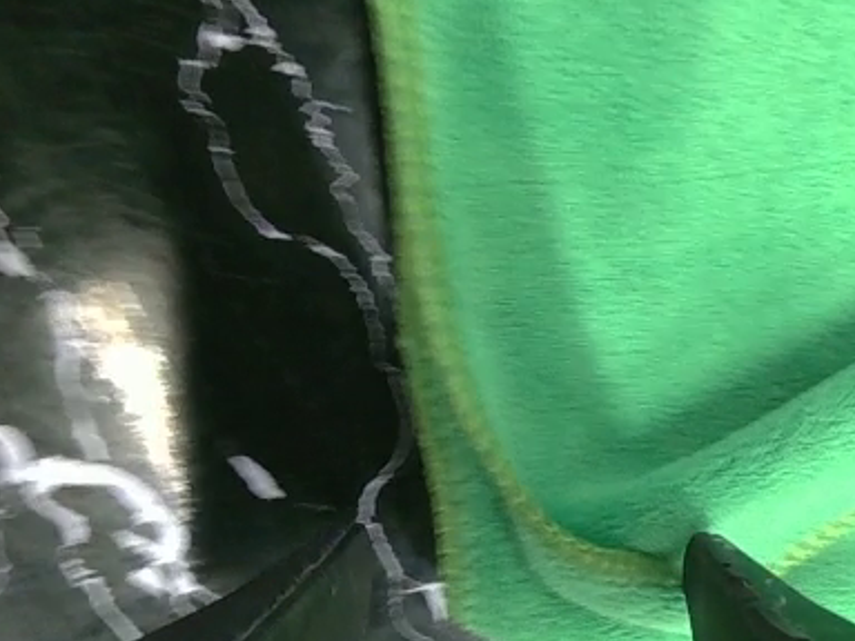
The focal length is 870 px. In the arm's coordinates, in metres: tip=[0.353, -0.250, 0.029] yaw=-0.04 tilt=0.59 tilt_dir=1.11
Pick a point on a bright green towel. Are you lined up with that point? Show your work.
Bright green towel: pixel (824, 223)
Where the gripper would land: (526, 556)
Gap right in the image ≈ 0.055 m
Gap up in the image ≈ 0.055 m
Image right, in the arm's axes = (cos(yaw), sin(yaw)) = (cos(-0.04), sin(-0.04)) = (0.999, -0.040)
Image up, in the arm's axes = (-sin(yaw), cos(yaw)) = (0.040, 0.999)
Move = gap right × image right + gap up × image up = 0.055 × (0.999, -0.040) + 0.055 × (0.040, 0.999) = (0.057, 0.053) m
Target = tip + move = (0.353, -0.250) + (0.057, 0.053) = (0.410, -0.197) m
Distance to move = √(0.057² + 0.053²) = 0.078 m
Lined up (within 0.02 m)? 0.078 ≥ 0.02, so no
